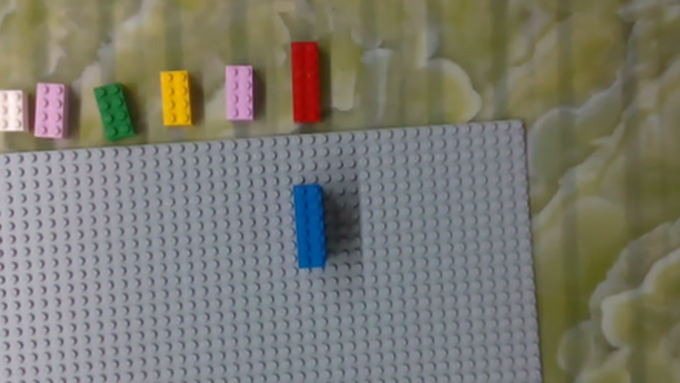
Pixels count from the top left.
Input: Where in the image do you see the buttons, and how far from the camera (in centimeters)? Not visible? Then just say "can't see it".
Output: can't see it
Input: camera to the spot at [248, 260] distance pls
Output: About 41.5 cm.
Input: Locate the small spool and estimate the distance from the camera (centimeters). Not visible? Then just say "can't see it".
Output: can't see it
Input: Work out how far the spot at [631, 242] is from the camera's viewpoint.
Output: About 43.0 cm.
Input: camera to the red brick distance pls
Not visible? Then just say "can't see it".
Output: About 41.3 cm.
